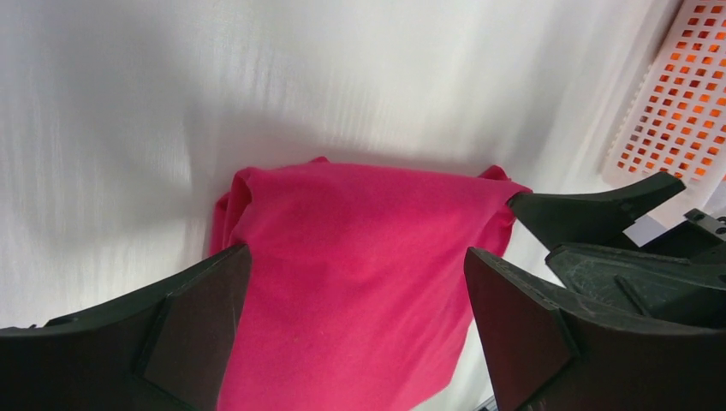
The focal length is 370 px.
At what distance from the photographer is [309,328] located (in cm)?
18.5

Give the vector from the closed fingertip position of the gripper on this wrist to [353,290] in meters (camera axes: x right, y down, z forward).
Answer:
(-0.002, 0.026, 0.044)

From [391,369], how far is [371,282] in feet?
0.283

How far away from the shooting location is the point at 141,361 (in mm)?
76

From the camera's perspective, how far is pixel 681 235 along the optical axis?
255mm

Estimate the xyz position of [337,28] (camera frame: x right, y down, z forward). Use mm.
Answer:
(-11, -75, 155)

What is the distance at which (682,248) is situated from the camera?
251 millimetres

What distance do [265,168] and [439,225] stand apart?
0.103 m

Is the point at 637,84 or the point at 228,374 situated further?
the point at 637,84

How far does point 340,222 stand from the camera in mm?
167

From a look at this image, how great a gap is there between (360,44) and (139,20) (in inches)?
3.42

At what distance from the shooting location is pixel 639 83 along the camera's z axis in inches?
15.58

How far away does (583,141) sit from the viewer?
1.217 feet

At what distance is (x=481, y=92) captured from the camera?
23.5 cm

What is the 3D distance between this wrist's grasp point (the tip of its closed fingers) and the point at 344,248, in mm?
27

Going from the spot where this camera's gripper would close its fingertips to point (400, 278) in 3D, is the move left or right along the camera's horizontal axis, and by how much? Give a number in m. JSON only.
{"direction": "right", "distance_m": 0.025}

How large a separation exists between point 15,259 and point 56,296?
0.069 feet

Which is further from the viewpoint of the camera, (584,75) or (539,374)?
(584,75)

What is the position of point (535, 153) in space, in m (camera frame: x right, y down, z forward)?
(0.149, -0.045, 0.318)

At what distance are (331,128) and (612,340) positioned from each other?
0.142 meters

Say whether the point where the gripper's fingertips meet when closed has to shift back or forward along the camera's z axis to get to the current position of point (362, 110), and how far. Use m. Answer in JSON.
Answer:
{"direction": "forward", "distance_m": 0.033}

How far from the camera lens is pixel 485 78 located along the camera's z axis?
23.1 centimetres

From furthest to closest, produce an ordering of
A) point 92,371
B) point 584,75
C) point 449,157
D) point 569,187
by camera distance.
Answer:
1. point 569,187
2. point 584,75
3. point 449,157
4. point 92,371

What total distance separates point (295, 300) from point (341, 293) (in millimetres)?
26

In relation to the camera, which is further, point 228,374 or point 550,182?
point 550,182

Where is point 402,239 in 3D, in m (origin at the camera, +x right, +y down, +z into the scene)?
(0.021, 0.018, 0.197)

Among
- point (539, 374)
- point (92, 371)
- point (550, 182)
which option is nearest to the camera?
point (92, 371)
